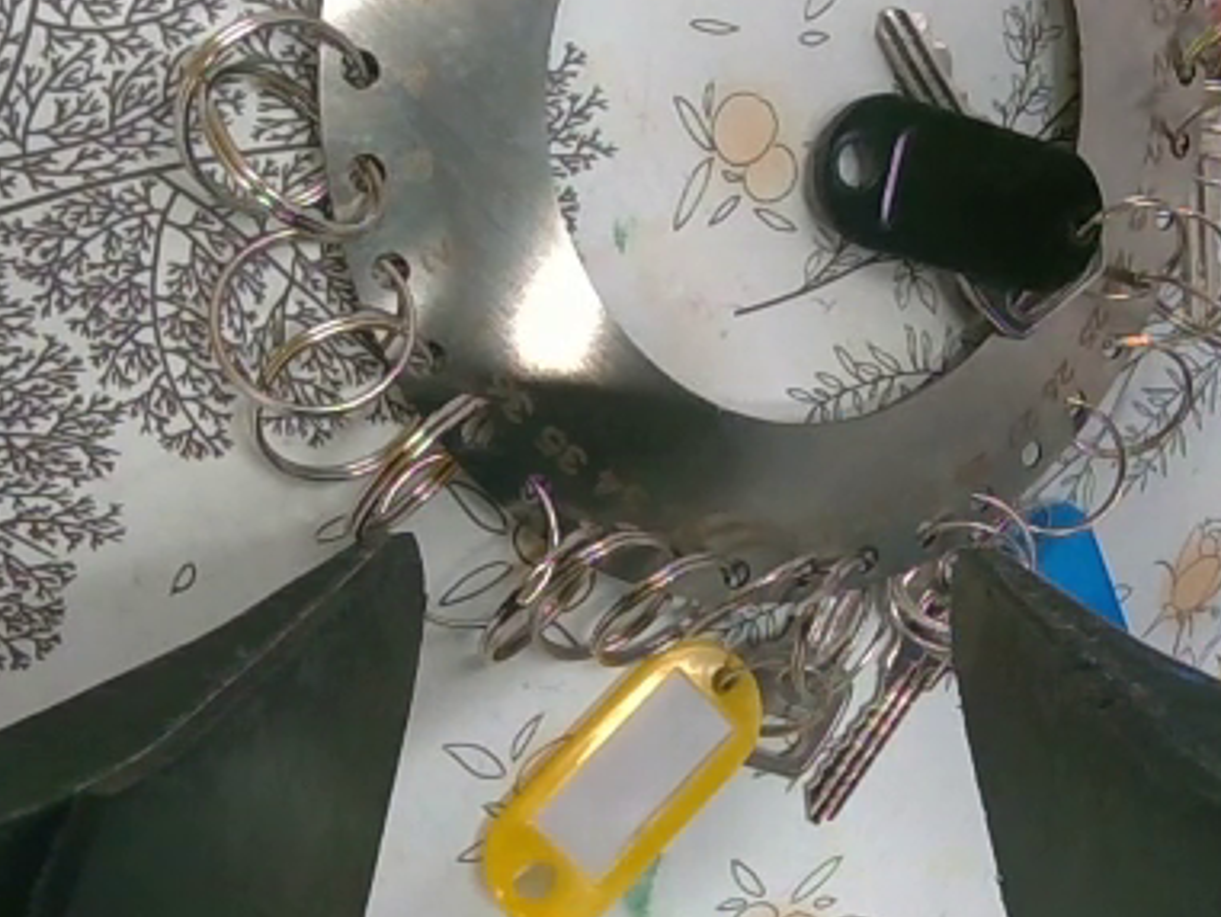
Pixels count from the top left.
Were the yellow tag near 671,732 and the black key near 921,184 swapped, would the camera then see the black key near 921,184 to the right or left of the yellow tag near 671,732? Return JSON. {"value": "left"}
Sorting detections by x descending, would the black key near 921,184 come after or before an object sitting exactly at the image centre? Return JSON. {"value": "before"}
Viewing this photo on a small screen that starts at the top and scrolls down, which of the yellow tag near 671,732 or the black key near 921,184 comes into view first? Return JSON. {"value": "the black key"}
